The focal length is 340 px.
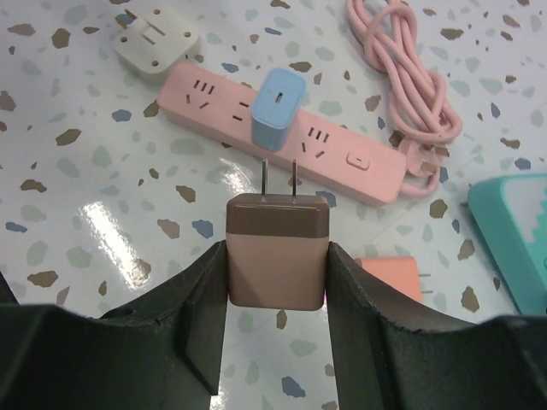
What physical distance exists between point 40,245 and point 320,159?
22.1cm

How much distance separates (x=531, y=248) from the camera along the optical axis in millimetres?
237

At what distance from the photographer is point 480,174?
299 millimetres

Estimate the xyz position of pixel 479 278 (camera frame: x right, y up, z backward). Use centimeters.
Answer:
(16.3, -5.6, -27.3)

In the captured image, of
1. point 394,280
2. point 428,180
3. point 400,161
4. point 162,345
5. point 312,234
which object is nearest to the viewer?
point 162,345

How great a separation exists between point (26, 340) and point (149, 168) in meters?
0.256

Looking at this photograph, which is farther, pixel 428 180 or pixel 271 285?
pixel 428 180

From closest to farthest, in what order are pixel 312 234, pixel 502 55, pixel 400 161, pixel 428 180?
pixel 312 234 → pixel 400 161 → pixel 428 180 → pixel 502 55

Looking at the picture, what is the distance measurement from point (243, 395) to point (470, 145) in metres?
0.285

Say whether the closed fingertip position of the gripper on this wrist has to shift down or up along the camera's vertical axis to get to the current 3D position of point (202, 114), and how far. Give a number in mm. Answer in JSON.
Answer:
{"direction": "up", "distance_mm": 91}

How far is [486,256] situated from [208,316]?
263 millimetres

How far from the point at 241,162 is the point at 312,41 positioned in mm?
142

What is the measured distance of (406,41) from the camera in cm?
28.9

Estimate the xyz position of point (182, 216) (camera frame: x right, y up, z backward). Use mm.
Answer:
(-77, -5, -265)

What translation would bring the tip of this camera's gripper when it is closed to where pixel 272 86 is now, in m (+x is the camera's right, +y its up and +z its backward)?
(-0.004, 0.099, -0.072)

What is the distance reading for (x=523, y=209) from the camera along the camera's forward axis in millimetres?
242

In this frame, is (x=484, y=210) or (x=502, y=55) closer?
(x=484, y=210)

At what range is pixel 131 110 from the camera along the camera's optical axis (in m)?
0.284

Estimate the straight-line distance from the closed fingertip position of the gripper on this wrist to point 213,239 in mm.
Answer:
124

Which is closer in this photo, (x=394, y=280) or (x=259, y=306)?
(x=259, y=306)

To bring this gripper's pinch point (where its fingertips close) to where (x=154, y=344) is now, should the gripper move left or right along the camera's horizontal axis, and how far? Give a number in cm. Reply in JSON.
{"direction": "left", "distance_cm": 2.1}

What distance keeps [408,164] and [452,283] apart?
0.337 feet

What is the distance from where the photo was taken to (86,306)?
0.793ft

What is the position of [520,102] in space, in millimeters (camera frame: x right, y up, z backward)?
(233, 105, -323)

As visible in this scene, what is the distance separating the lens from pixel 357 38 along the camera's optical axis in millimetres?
325

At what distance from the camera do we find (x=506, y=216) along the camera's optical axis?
24.1 centimetres

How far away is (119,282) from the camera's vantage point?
0.248 meters
